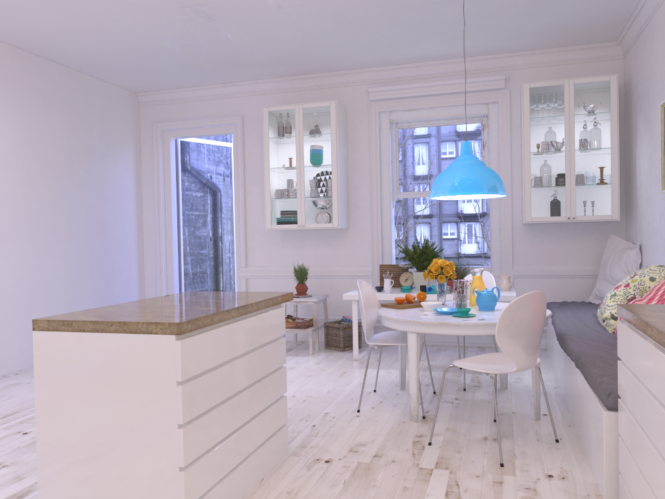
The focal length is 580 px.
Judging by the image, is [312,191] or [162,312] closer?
[162,312]

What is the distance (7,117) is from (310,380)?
11.6 feet

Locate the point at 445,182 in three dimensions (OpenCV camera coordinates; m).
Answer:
(0.80, -0.47, 4.06)

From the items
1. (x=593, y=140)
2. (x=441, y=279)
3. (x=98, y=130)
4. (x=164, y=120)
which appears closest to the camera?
(x=441, y=279)

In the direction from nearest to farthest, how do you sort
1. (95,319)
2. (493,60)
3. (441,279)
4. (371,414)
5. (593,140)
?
(95,319), (371,414), (441,279), (593,140), (493,60)

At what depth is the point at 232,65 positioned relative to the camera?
5.93 meters

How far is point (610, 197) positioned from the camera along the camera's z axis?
5187mm

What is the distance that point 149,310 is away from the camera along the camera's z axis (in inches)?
97.2

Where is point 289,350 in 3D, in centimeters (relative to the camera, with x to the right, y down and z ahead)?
(-44, 103, 587)

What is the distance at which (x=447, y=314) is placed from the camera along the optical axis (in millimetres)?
3677

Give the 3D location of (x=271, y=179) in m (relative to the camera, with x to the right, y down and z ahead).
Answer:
(-0.65, -0.75, 6.11)

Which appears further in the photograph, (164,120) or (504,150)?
(164,120)

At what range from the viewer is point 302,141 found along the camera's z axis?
6.00 metres

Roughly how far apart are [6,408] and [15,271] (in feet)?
5.22

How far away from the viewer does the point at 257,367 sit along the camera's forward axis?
2706 millimetres

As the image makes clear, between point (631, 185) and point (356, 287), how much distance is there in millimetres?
2856

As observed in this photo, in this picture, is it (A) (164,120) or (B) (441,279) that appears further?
(A) (164,120)

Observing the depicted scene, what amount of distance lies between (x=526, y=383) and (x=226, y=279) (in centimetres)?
445

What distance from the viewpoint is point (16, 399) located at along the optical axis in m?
4.23

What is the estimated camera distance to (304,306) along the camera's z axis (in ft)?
21.2

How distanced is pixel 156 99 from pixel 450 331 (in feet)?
16.6

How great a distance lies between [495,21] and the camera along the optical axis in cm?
485

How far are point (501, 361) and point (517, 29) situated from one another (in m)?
3.25
